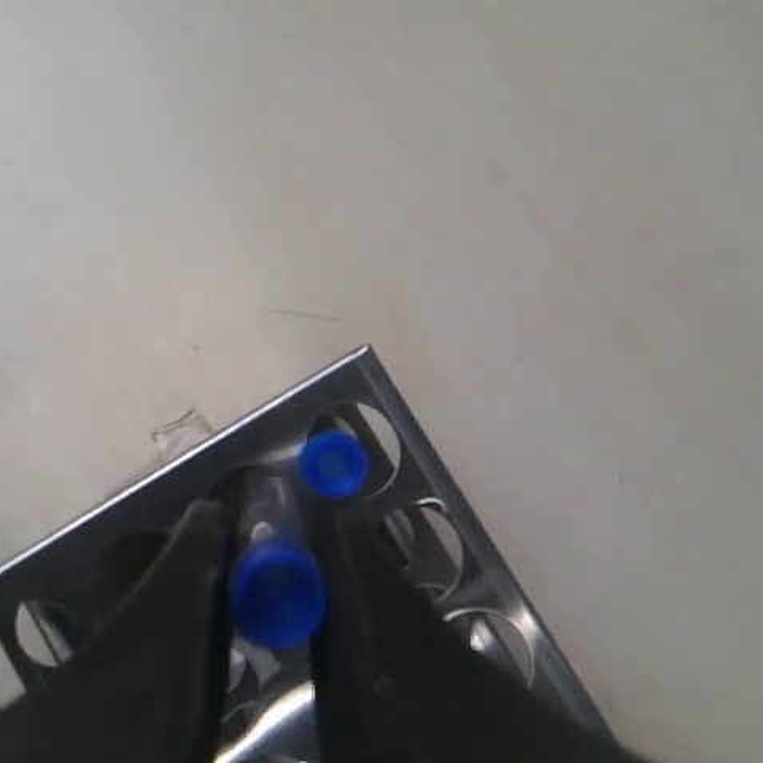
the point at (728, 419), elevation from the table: 0 millimetres
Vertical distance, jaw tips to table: 129 millimetres
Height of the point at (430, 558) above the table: 85 millimetres
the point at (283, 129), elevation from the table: 0 millimetres
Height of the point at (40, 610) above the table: 86 millimetres
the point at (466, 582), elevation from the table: 86 millimetres
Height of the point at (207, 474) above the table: 87 millimetres
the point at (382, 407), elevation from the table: 87 millimetres
